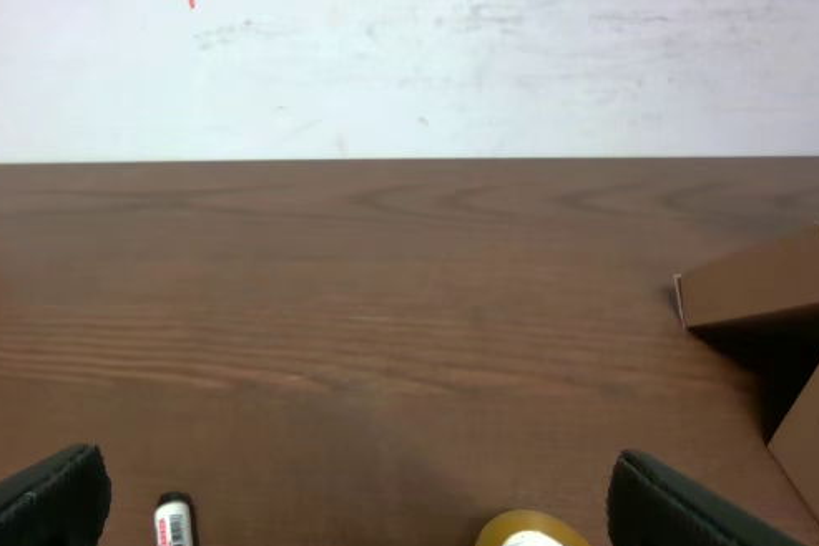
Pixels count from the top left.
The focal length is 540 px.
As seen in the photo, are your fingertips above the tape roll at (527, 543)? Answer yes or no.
Yes.
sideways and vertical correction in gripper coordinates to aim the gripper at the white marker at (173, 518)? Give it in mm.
Move the gripper 83 mm to the left and 135 mm down.
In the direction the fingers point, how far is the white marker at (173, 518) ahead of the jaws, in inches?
Looks like 4.2 in.
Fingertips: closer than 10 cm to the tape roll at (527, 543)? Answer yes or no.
No
